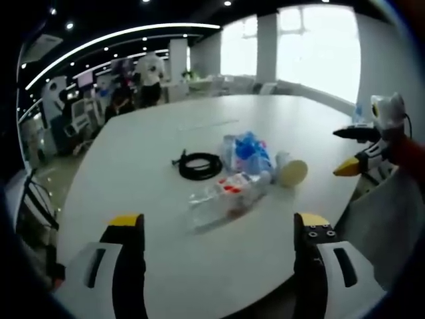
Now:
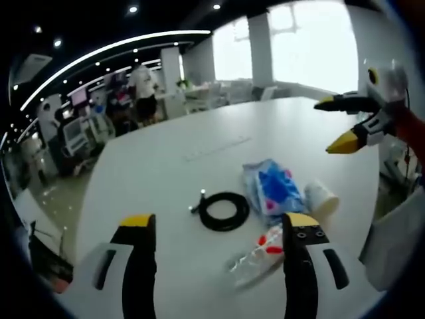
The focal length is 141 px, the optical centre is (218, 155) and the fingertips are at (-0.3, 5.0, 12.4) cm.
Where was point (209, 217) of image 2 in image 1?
[186, 168]
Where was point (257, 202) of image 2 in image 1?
[229, 160]
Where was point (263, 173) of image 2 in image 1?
[239, 141]
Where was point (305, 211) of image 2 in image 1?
[273, 173]
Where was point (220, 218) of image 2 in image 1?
[195, 169]
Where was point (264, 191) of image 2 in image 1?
[237, 153]
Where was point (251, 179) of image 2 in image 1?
[228, 145]
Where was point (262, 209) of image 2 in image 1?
[232, 165]
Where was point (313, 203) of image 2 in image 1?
[280, 167]
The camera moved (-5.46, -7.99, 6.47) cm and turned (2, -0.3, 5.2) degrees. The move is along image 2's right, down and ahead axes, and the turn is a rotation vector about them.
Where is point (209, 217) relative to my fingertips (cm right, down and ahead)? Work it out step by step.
In image 1: (186, 168)
Lens distortion: too large to triangulate
Depth ≈ 27.6 cm
Right of the camera ≈ -1.9 cm
Down from the camera ≈ 13.1 cm
From the fingertips = (right, down, depth) - fingertips = (-1.9, 13.1, 27.6) - (-0.3, 5.0, 12.4) = (-1.6, 8.1, 15.2) cm
Between the fingers? no
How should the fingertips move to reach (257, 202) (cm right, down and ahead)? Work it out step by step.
In image 1: (229, 160)
Lens distortion: too large to triangulate
Depth ≈ 29.3 cm
Right of the camera ≈ 8.7 cm
Down from the camera ≈ 10.4 cm
From the fingertips = (right, down, depth) - fingertips = (8.7, 10.4, 29.3) - (-0.3, 5.0, 12.4) = (9.0, 5.4, 16.9) cm
Between the fingers? no
